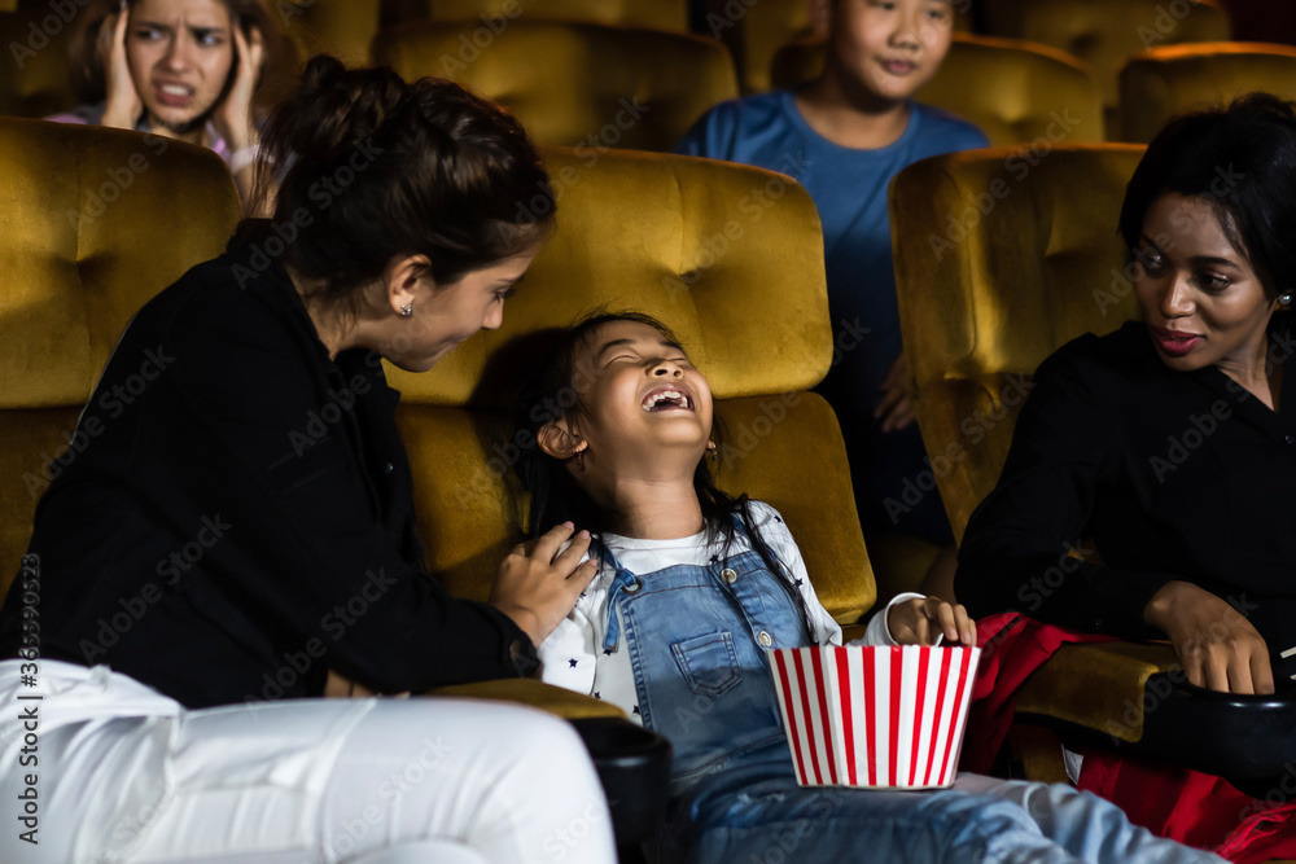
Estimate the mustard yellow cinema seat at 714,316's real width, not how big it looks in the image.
roughly 0.55 m
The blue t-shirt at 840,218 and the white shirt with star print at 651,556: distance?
roughly 0.90 m
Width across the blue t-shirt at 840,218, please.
roughly 0.41 m
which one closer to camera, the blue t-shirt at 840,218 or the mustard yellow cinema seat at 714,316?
the mustard yellow cinema seat
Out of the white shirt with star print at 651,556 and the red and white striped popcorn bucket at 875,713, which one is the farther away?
the white shirt with star print
